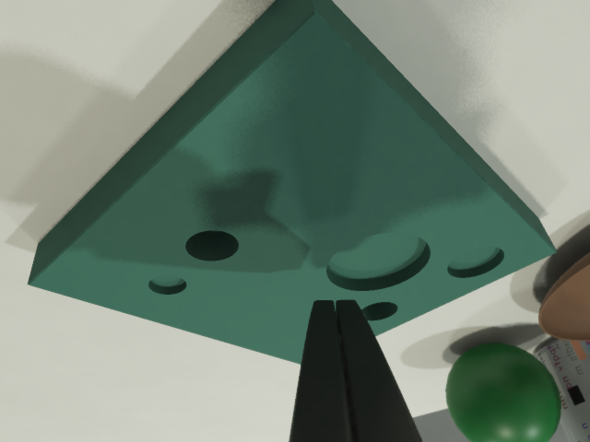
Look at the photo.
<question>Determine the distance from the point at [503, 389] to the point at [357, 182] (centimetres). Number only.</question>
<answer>19.3</answer>
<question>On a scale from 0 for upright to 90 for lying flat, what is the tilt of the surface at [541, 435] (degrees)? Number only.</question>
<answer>56</answer>
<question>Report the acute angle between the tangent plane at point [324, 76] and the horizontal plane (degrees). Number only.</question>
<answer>0</answer>
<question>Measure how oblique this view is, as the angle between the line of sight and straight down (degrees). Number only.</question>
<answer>52</answer>
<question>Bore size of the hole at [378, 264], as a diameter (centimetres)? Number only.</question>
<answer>4.1</answer>
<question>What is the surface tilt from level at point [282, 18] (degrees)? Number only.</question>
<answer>90</answer>
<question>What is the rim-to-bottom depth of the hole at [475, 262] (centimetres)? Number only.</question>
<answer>0.4</answer>
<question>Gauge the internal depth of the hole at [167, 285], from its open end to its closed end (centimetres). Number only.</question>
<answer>0.3</answer>
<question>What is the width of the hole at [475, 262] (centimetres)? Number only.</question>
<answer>2.3</answer>
